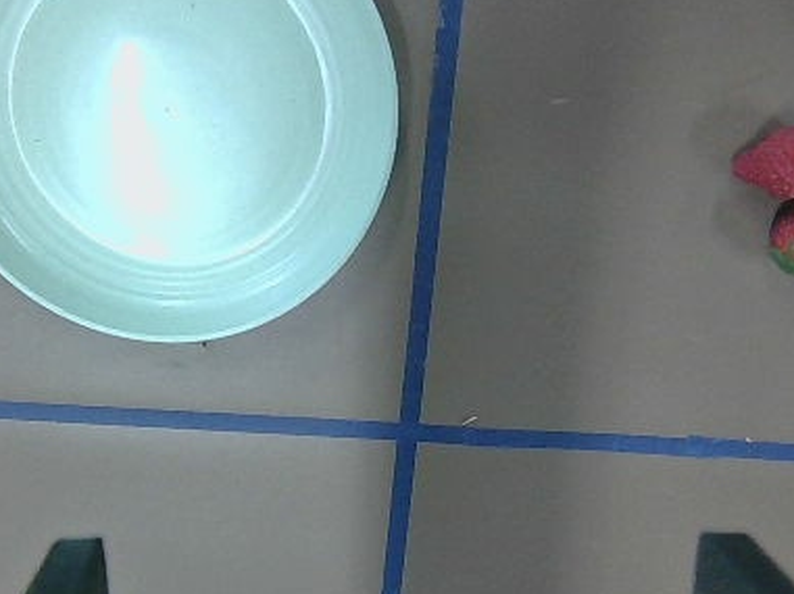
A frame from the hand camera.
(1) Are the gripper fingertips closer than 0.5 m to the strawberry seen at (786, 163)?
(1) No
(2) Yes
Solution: 2
